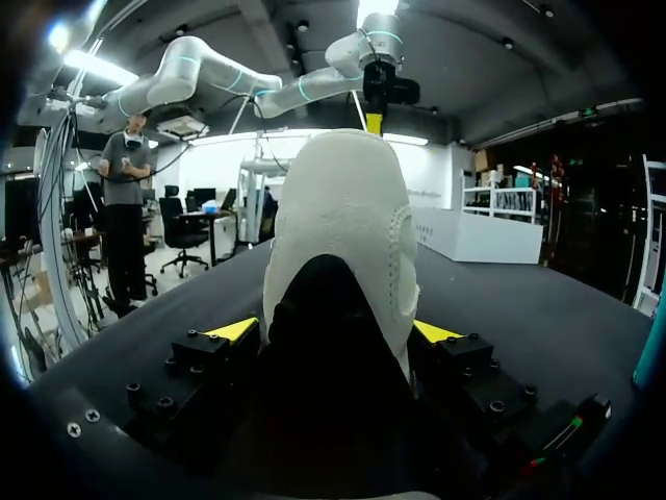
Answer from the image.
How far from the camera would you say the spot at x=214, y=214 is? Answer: 169 cm
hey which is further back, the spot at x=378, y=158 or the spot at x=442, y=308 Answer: The spot at x=442, y=308
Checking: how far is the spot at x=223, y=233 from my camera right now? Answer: 236 cm
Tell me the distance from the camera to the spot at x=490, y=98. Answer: 262 cm
